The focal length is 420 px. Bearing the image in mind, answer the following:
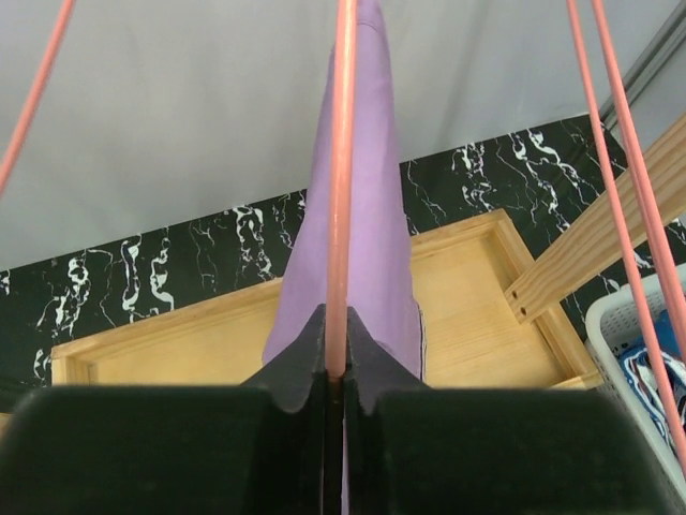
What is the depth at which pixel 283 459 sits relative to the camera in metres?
0.043

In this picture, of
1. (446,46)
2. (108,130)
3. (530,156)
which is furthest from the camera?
(530,156)

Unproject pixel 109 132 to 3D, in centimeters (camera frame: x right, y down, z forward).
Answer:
(-23.9, -13.1, 42.1)

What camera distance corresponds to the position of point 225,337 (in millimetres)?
512

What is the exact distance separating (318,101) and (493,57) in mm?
223

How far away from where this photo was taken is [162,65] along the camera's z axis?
37.7cm

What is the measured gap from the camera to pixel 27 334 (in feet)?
1.702

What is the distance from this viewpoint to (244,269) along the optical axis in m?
0.560

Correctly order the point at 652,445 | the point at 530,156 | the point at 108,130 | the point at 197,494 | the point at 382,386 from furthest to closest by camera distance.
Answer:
the point at 530,156
the point at 108,130
the point at 652,445
the point at 382,386
the point at 197,494

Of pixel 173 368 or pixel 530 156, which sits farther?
pixel 530 156

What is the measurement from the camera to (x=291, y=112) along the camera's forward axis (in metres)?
0.478

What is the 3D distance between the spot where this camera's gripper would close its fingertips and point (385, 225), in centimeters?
5.7

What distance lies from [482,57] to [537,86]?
0.133 metres

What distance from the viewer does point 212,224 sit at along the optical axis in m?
0.589

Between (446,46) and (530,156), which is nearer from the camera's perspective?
(446,46)

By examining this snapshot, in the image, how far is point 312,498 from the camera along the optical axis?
68mm

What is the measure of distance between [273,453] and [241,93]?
1.480 ft

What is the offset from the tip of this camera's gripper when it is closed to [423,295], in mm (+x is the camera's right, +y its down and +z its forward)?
(104, 25, 388)

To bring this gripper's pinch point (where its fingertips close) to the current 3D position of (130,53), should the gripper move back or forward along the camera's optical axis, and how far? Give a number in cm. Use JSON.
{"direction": "forward", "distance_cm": 20.8}

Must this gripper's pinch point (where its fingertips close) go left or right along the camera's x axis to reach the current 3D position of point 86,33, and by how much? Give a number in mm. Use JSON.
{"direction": "left", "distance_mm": 206}

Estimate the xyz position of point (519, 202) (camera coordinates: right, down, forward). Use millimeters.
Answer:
(256, -87, 609)

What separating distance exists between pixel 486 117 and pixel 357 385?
0.617 meters

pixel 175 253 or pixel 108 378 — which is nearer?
pixel 108 378

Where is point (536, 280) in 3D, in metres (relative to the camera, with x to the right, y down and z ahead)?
(0.214, 0.021, 0.464)

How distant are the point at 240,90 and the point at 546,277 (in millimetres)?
378

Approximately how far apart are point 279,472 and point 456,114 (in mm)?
609

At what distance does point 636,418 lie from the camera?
38.5 cm
